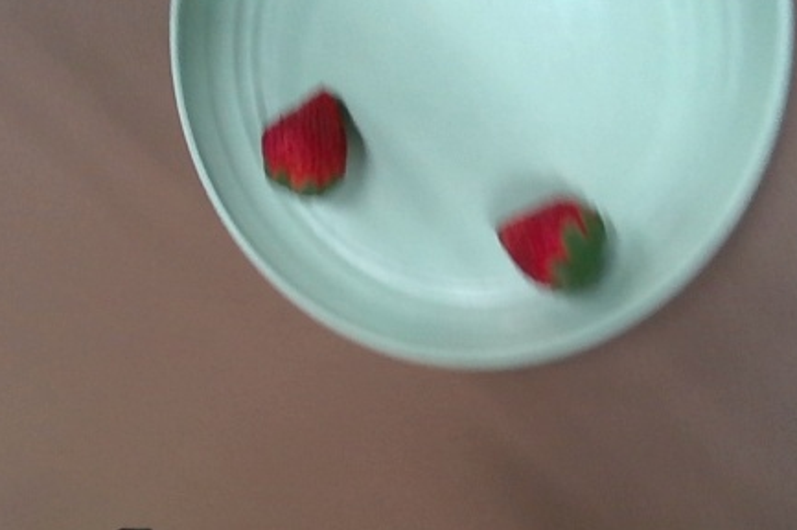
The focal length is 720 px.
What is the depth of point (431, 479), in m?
0.31
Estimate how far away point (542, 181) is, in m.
0.24
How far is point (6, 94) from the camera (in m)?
0.31
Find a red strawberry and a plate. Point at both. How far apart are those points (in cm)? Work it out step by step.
Red strawberry: pixel (304, 142), depth ≈ 25.3 cm
Plate: pixel (534, 26), depth ≈ 22.9 cm
Difference in the image plane ≈ 8.4 cm
Depth difference = 25.3 - 22.9 = 2.4 cm
Straight-line distance = √(difference in the image plane² + depth difference²) = √(8.4² + 2.4²) = 8.7 cm
